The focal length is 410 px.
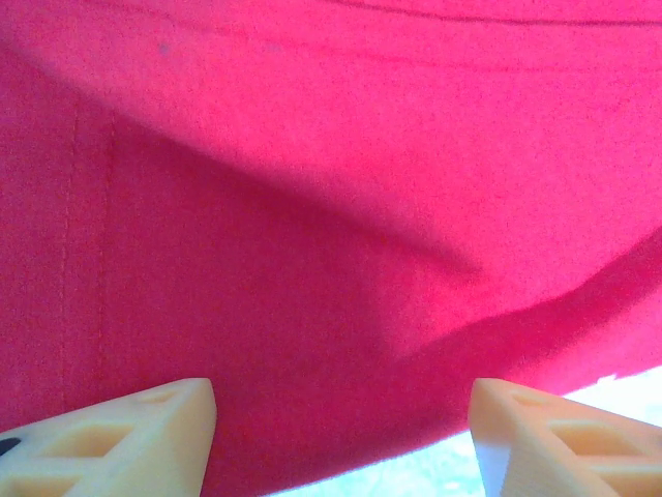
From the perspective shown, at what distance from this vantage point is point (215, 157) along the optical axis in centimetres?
10.0

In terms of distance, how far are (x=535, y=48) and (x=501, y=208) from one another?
0.158ft

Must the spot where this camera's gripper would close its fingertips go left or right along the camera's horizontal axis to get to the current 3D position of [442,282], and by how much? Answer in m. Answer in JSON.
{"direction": "right", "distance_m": 0.028}

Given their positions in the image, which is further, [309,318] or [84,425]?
[309,318]

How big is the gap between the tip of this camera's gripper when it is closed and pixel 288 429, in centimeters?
1.8

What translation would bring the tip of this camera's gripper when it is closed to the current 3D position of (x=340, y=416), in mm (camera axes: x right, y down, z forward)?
(0, 8, 11)

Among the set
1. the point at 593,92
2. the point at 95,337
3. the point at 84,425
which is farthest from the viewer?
the point at 593,92

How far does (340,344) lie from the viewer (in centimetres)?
10.6

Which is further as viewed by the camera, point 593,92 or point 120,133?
point 593,92

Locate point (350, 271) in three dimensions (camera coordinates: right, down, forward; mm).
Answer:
(4, 6, 107)

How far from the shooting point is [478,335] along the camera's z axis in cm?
11.3

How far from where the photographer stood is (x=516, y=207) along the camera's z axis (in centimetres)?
11.4

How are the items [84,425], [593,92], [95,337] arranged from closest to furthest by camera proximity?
[84,425] < [95,337] < [593,92]

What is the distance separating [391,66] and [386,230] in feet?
0.15

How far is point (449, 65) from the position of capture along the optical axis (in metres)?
0.11

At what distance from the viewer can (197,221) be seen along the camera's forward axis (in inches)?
3.99

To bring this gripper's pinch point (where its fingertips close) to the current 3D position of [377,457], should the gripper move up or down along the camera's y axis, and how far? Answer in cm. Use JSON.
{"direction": "down", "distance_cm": 1.9}

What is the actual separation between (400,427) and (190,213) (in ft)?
0.25

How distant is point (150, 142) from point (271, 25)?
0.04 meters

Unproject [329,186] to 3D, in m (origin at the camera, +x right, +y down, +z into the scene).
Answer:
(-0.002, -0.016, 0.103)

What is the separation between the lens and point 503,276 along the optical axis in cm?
11.4

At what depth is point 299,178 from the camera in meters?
0.10

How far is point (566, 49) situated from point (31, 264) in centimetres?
15.2

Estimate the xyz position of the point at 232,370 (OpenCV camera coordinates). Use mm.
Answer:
(-26, 30, 101)

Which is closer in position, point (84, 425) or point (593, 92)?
point (84, 425)

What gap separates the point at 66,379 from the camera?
3.58 inches

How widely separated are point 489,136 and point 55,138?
4.40 inches
